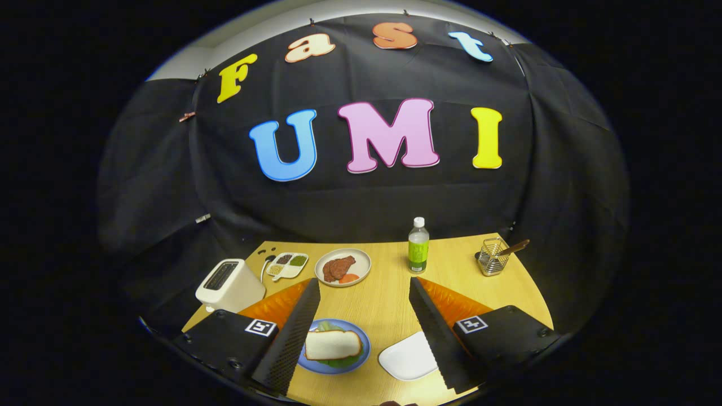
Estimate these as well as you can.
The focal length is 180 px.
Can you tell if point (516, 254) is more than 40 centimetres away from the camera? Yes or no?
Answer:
yes
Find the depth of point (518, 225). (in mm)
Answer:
700 millimetres or so.
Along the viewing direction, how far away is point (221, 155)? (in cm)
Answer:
Close to 70 centimetres.
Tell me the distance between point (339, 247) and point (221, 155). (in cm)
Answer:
It comes to 81 centimetres.
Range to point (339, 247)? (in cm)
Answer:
Roughly 77 centimetres from the viewpoint.
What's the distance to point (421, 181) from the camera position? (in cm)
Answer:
About 68 centimetres.
